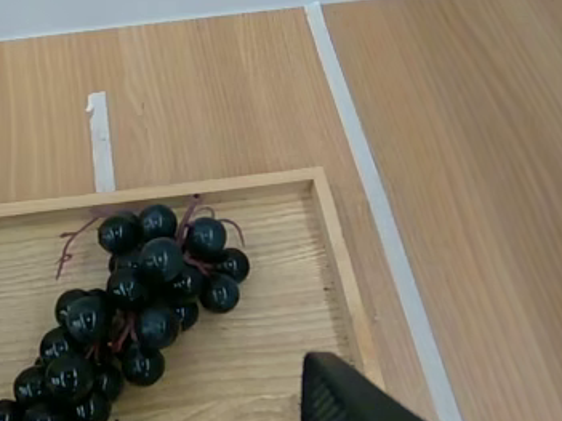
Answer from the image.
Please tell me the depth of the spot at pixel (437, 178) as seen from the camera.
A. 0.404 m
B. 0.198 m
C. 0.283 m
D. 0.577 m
A.
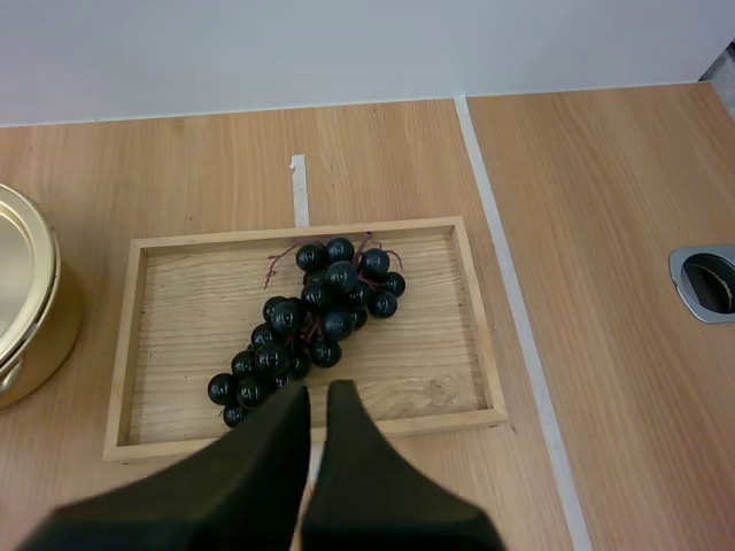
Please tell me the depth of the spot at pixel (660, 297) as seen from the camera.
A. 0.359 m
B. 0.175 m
A.
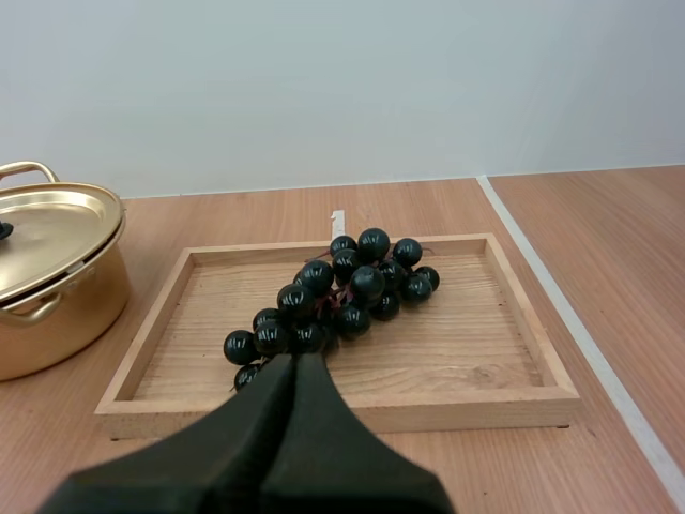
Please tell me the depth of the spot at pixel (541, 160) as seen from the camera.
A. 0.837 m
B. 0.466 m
B.
